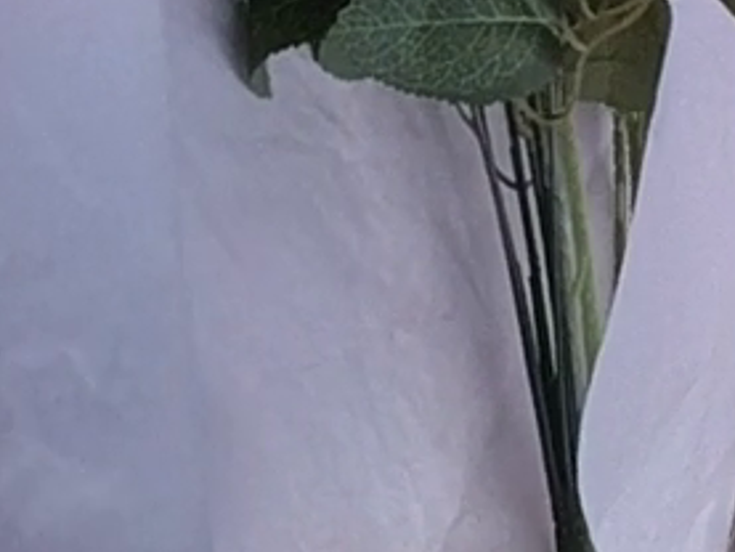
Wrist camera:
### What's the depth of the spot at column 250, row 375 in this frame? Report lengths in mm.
Estimated at 180 mm.

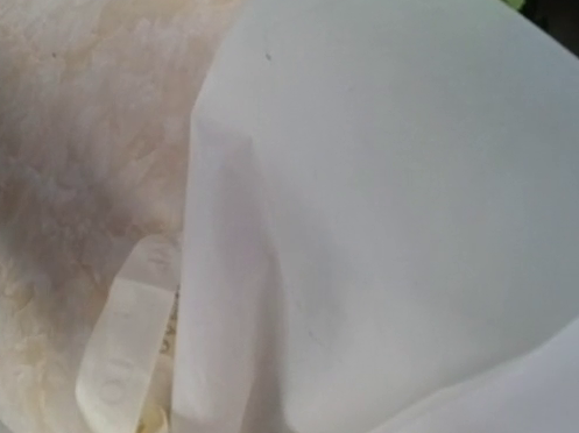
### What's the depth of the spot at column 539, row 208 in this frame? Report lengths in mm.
Estimated at 153 mm.

